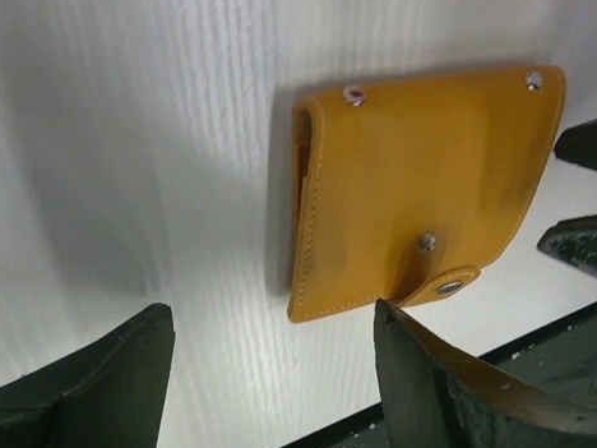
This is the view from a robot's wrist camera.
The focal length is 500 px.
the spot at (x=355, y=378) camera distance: 8.9 in
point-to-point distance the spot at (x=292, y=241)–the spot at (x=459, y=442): 3.9 in
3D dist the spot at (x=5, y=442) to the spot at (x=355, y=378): 7.3 in
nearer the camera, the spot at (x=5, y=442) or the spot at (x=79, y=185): the spot at (x=5, y=442)
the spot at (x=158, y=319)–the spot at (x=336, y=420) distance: 5.4 in
